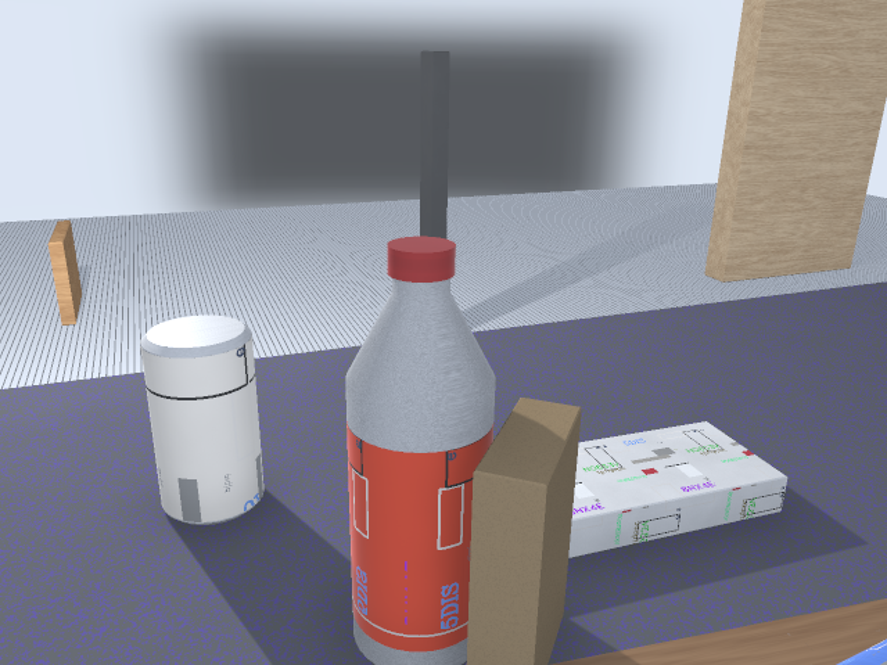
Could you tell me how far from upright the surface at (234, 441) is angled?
Approximately 0°

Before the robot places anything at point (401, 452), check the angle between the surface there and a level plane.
Approximately 89°

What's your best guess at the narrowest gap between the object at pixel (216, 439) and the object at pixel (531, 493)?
Approximately 18.1 centimetres

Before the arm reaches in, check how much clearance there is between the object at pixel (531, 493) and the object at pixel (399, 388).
Approximately 0.5 centimetres

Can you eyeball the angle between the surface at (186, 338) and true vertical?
Approximately 90°

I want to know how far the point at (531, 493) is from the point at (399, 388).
Approximately 7.0 centimetres

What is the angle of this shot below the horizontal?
Approximately 20°

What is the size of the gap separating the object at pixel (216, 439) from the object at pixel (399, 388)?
Approximately 11.6 centimetres

